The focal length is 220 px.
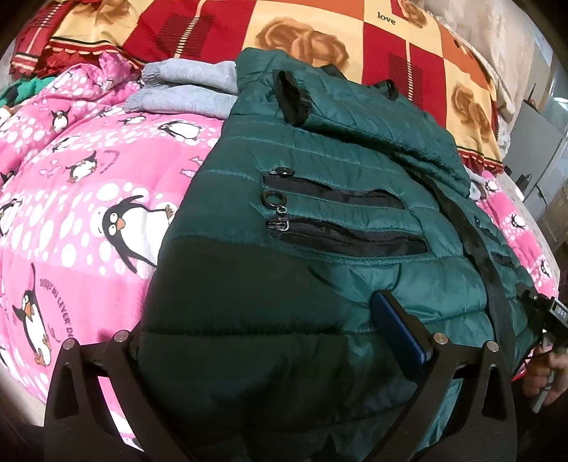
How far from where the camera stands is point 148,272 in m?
0.10

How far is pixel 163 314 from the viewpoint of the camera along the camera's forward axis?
0.217ft

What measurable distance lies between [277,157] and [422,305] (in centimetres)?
13.6

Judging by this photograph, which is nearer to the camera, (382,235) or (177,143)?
(382,235)

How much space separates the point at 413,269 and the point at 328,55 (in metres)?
0.47

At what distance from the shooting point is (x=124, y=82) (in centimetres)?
28.3

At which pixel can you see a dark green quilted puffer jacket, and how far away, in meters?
[319, 198], 0.135 meters

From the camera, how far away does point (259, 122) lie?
0.635 feet

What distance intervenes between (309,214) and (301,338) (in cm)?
6.9

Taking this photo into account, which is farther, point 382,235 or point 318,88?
point 318,88

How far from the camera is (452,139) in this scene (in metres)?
0.34

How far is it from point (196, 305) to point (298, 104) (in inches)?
8.10

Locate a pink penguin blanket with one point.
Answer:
(88, 198)

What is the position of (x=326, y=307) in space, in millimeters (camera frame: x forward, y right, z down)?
(89, 19, 31)

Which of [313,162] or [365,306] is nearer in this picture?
[365,306]

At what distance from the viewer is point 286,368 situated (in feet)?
0.22

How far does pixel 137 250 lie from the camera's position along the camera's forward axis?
0.10 meters

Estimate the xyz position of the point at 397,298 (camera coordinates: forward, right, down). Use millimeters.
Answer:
(98, 59, 33)

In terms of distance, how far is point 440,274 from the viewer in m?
0.11
